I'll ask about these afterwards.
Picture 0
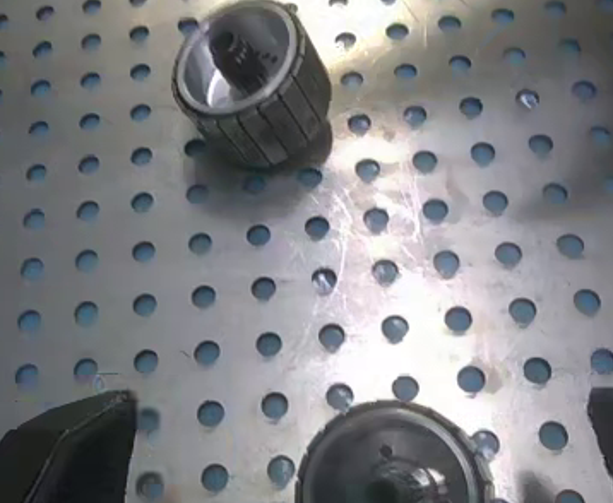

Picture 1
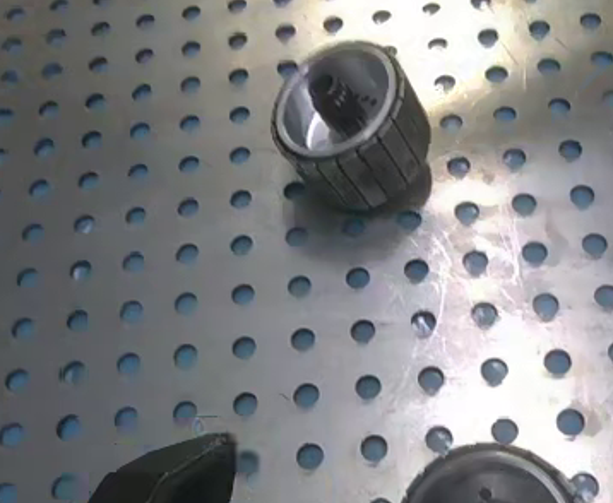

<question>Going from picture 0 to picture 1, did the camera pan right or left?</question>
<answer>left</answer>
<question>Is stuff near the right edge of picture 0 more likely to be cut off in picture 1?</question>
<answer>yes</answer>
